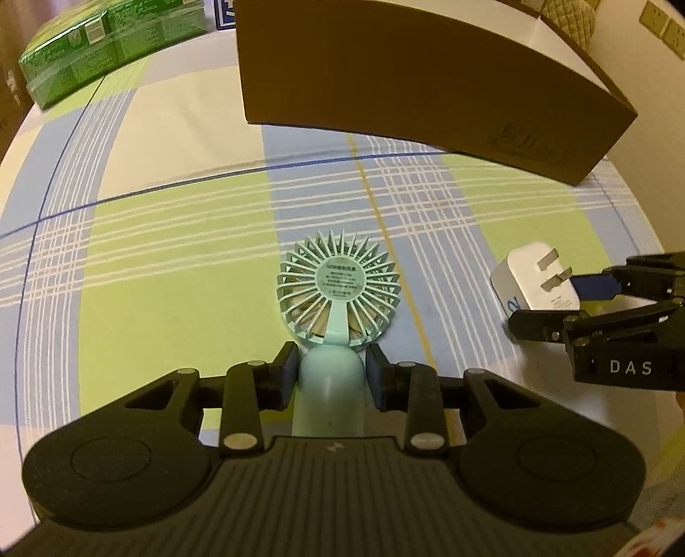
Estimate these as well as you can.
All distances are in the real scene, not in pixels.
Kindly provide the distance between the spot at (405, 519) and the spot at (153, 152). Answer: About 28.8 cm, straight-line.
Kindly provide the distance between the spot at (290, 9) and the spot at (546, 316). Answer: About 23.9 cm, straight-line.
Kindly provide the distance between the spot at (305, 31) and the spot at (557, 405). Answer: About 23.4 cm, straight-line.
Say which is more distant from the camera: the spot at (153, 152) or the spot at (546, 316). Answer: The spot at (153, 152) is the farther one.
Find the distance between the spot at (326, 351) and the camera. Answer: The camera is 13.5 cm from the spot at (326, 351).
